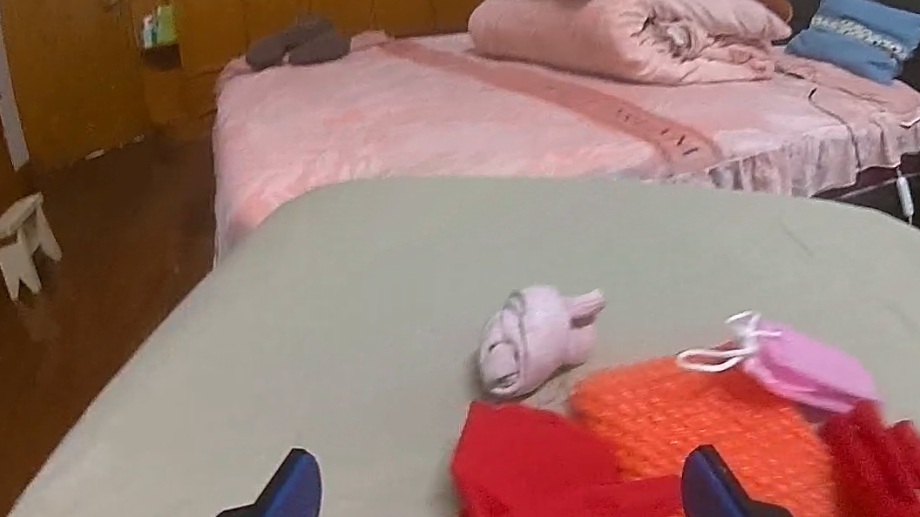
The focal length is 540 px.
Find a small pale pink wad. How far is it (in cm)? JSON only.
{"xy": [532, 338], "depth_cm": 22.5}
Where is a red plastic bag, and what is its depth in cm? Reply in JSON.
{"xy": [571, 499], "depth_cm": 16.9}
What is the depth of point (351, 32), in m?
2.732
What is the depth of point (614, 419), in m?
0.209
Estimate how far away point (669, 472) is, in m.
0.187
